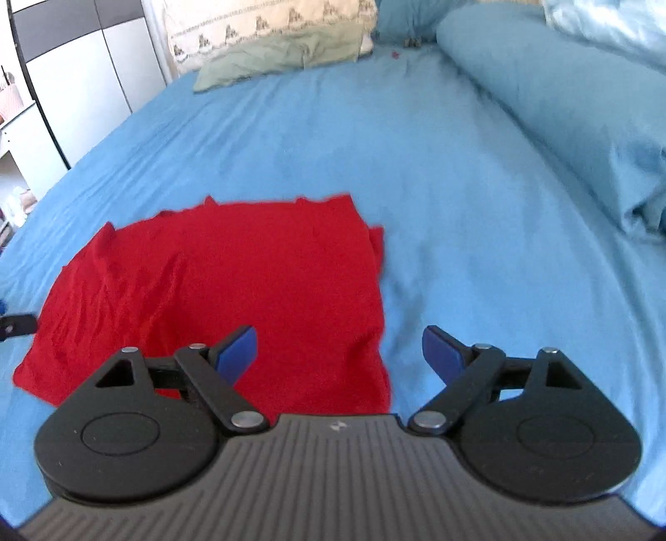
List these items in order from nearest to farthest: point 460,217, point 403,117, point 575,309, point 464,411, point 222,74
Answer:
point 464,411 → point 575,309 → point 460,217 → point 403,117 → point 222,74

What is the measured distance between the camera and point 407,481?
0.043 meters

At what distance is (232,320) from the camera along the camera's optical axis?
8.93 inches

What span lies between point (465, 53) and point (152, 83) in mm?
1312

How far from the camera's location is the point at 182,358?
0.270 ft

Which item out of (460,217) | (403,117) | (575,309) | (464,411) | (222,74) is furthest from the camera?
(222,74)

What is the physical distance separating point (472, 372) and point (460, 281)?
0.177m

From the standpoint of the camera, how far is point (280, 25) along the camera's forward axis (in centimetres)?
99.3

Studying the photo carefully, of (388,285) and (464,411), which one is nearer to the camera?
(464,411)

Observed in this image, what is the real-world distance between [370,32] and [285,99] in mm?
746

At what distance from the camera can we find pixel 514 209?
11.16 inches

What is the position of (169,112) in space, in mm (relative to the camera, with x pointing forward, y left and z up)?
(797, 563, 520)

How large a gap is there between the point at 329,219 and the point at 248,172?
17.9 centimetres

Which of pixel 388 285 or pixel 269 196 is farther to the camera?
pixel 269 196

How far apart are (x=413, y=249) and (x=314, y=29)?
3.642 ft

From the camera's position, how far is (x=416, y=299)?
0.236 m

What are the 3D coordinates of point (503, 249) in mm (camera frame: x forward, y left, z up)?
(254, -146, 20)

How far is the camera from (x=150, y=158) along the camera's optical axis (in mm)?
530

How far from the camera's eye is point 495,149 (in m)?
0.366

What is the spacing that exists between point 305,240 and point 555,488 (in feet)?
0.860

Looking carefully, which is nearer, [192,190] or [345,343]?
[345,343]

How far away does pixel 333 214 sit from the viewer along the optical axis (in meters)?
0.303

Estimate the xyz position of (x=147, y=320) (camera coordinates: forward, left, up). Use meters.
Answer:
(0.226, 0.168, -0.042)
